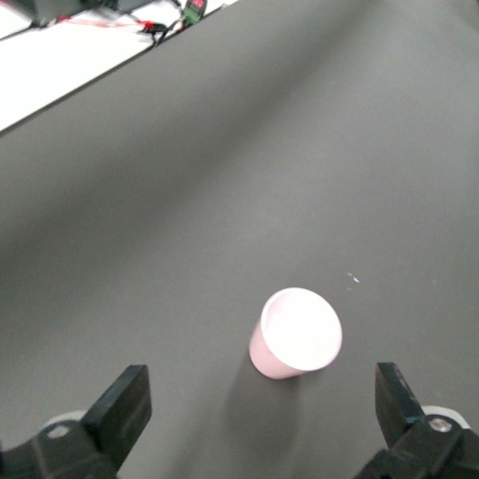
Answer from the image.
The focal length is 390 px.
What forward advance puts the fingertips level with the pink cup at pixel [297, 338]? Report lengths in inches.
approximately 7.8 inches

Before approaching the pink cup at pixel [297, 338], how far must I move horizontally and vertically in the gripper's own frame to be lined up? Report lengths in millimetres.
right 19 millimetres, down 45 millimetres

